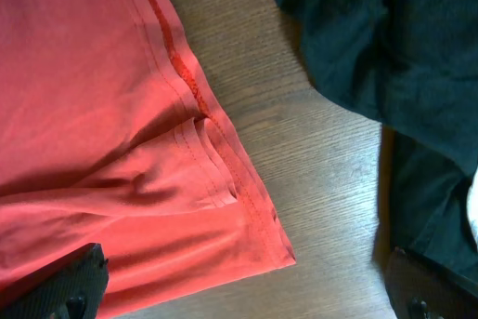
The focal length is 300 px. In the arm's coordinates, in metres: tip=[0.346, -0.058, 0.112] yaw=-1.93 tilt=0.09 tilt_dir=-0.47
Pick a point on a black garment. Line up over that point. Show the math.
Black garment: pixel (410, 47)
Spot straight below the gripper: (245, 143)
Gap right in the picture ≈ 0.092 m
Gap up in the picture ≈ 0.065 m
Picture right, in the arm's axes = (cos(yaw), sin(yaw)) = (cos(-1.93), sin(-1.93)) = (-0.352, -0.936)
Picture up, in the arm's axes = (-sin(yaw), cos(yaw)) = (0.936, -0.352)
Move = gap right × picture right + gap up × picture up = 0.092 × (-0.352, -0.936) + 0.065 × (0.936, -0.352) = (0.028, -0.109) m
Goal = tip + move = (0.346, -0.058) + (0.028, -0.109) = (0.374, -0.167) m
Distance to move = √(0.028² + (-0.109)²) = 0.113 m
Lined up before the move (within 0.02 m)? 0.113 ≥ 0.02, so no
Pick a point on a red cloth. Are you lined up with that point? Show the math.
Red cloth: pixel (101, 159)
Spot straight below the gripper: (245, 143)
Gap right in the picture ≈ -0.102 m
Gap up in the picture ≈ -0.013 m
Picture right, in the arm's axes = (cos(yaw), sin(yaw)) = (cos(-1.93), sin(-1.93)) = (-0.352, -0.936)
Picture up, in the arm's axes = (-sin(yaw), cos(yaw)) = (0.936, -0.352)
Move = gap right × picture right + gap up × picture up = -0.102 × (-0.352, -0.936) + (-0.013) × (0.936, -0.352) = (0.024, 0.100) m
Goal = tip + move = (0.346, -0.058) + (0.024, 0.100) = (0.370, 0.042) m
Distance to move = √(0.024² + 0.100²) = 0.103 m
Lined up (within 0.02 m)? 0.103 ≥ 0.02, so no
